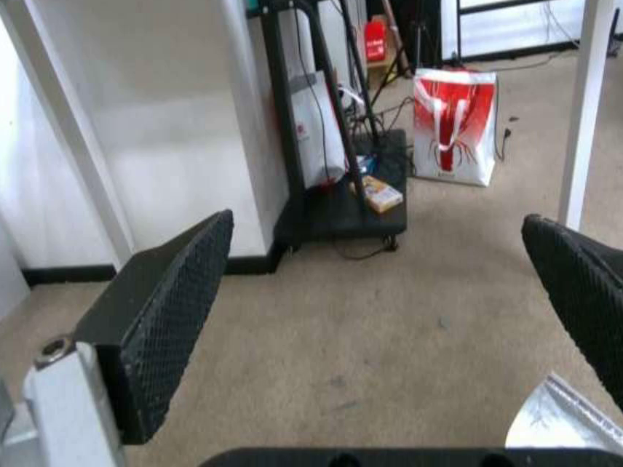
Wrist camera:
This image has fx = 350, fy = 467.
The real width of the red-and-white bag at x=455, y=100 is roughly twenty-eight centimetres.
